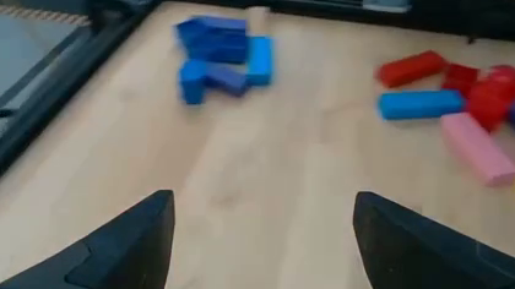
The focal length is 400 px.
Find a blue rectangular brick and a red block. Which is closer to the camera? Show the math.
Blue rectangular brick: pixel (437, 103), depth ≈ 37.4 cm
Red block: pixel (410, 69), depth ≈ 41.4 cm
Depths: 37.4 < 41.4
Answer: blue rectangular brick
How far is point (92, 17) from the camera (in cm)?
52.8
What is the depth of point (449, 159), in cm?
34.6
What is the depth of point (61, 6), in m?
2.348
